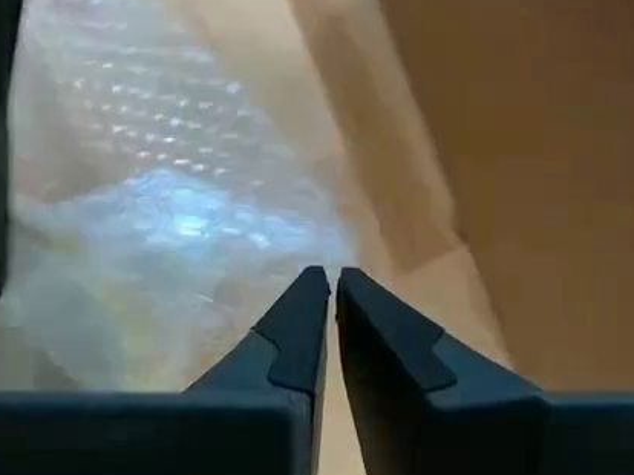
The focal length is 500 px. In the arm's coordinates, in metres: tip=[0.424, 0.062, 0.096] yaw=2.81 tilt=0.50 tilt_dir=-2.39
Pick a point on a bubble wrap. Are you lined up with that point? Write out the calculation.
Bubble wrap: at (198, 178)
Going straight down, the gripper lands at: (259, 274)
Offset right in the image: about -0.027 m
Offset up in the image: about 0.041 m
Image right, in the arm's axes = (cos(yaw), sin(yaw)) = (cos(2.81), sin(2.81)) = (-0.946, 0.326)
Image up, in the arm's axes = (-sin(yaw), cos(yaw)) = (-0.326, -0.946)
Move = offset right * image right + offset up * image up = -0.027 * (-0.946, 0.326) + 0.041 * (-0.326, -0.946) = (0.012, -0.048) m
New position = tip + move = (0.424, 0.062) + (0.012, -0.048) = (0.436, 0.014) m
Distance to move = sqrt(0.012^2 + (-0.048)^2) = 0.049 m
Lined up (within 0.02 m)? 0.049 >= 0.02, so no
